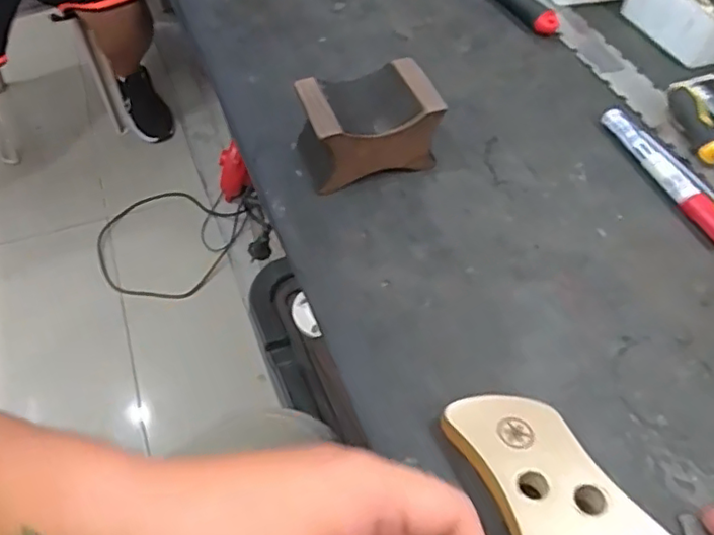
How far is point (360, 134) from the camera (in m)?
0.419
